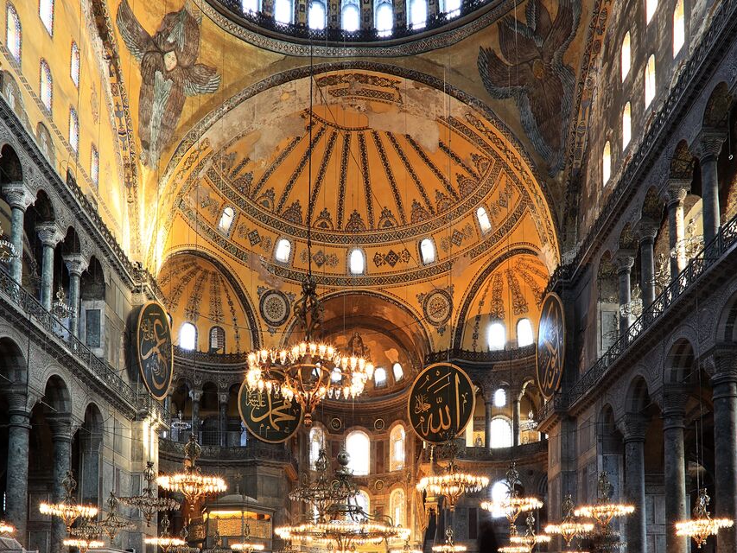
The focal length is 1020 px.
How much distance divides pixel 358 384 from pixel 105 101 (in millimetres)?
10327

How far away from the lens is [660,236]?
70.2 ft

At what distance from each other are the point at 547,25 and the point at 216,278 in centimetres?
1386

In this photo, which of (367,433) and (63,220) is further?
(367,433)

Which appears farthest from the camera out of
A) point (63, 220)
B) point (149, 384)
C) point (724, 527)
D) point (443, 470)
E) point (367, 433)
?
point (367, 433)

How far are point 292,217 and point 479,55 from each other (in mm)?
9491

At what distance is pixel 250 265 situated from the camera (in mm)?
33481

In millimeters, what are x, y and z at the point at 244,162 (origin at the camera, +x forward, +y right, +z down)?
(31387, -3801, -3520)

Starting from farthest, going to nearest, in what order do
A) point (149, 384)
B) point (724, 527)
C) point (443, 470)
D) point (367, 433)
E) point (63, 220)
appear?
1. point (367, 433)
2. point (443, 470)
3. point (149, 384)
4. point (63, 220)
5. point (724, 527)

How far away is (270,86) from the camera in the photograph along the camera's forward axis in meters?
28.0

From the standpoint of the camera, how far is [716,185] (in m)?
16.4

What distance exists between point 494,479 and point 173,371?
1093 cm

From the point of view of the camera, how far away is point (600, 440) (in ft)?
74.6

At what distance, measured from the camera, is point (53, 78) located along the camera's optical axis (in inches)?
786

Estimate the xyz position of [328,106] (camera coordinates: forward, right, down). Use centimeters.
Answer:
(3069, -120, -510)

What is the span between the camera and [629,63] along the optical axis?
70.1 ft

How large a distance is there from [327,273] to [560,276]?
427 inches

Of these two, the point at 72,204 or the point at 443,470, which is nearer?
the point at 72,204

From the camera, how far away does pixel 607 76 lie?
2319 centimetres

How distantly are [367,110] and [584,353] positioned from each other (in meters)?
10.3

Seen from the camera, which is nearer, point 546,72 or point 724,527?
point 724,527

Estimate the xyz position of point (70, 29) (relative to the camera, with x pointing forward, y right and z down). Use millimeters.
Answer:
(21243, -6219, -5146)

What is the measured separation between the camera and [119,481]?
2414 cm
